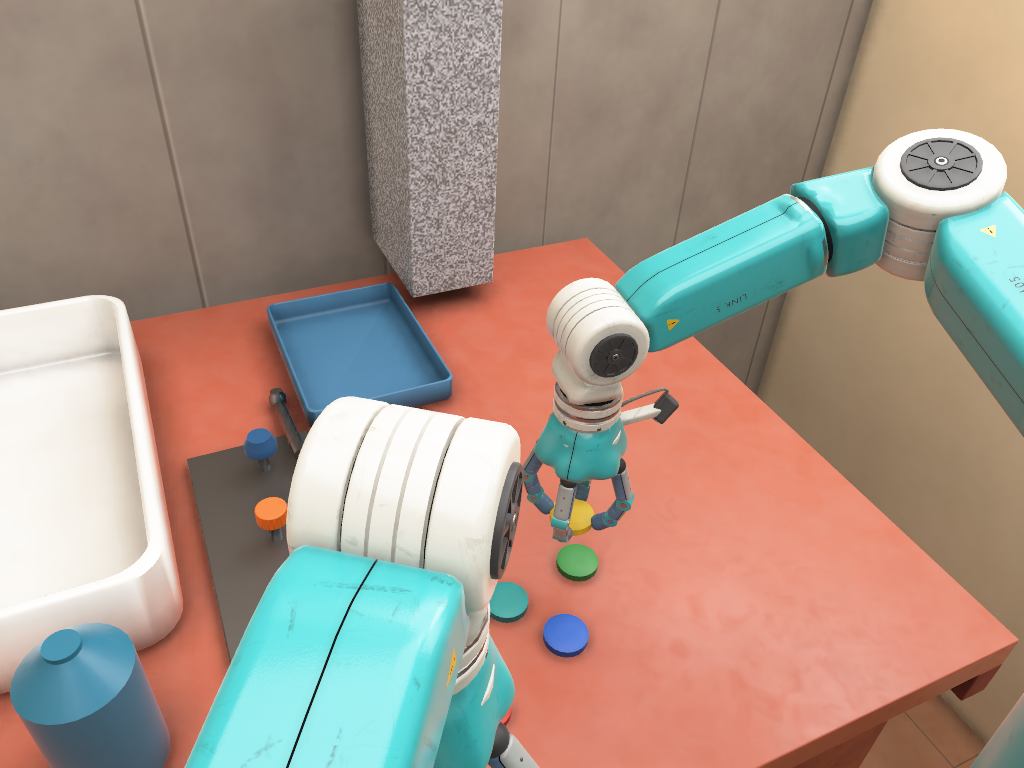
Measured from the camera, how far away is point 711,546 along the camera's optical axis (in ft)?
2.93

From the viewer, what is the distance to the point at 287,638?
0.23m

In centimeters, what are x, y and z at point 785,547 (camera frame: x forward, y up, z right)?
(89.7, -18.0, 30.1)

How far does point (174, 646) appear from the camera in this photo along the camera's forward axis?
0.77 metres

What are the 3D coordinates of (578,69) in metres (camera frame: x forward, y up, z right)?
(1.329, 0.513, 0.108)

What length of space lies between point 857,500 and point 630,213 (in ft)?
2.53

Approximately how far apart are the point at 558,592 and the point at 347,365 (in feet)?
1.50

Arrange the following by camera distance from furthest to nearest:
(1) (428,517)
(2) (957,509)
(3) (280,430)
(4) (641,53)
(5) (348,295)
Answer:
(2) (957,509), (4) (641,53), (5) (348,295), (3) (280,430), (1) (428,517)

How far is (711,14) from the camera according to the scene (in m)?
1.37

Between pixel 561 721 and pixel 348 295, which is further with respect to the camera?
pixel 348 295

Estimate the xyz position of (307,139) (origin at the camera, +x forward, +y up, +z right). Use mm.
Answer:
(1208, 362, -303)

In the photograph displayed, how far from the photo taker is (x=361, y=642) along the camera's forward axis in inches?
9.04

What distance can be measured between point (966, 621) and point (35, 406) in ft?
3.56

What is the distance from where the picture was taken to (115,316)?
1.02m

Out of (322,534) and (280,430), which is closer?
(322,534)

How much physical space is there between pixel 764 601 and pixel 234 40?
0.96m

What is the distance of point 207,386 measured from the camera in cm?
107.2

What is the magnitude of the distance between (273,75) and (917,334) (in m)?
1.25

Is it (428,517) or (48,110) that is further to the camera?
(48,110)

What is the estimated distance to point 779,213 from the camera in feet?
2.16

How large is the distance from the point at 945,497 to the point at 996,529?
0.367 feet

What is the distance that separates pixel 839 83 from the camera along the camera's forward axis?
1582 millimetres

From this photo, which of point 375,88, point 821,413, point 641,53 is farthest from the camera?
point 821,413
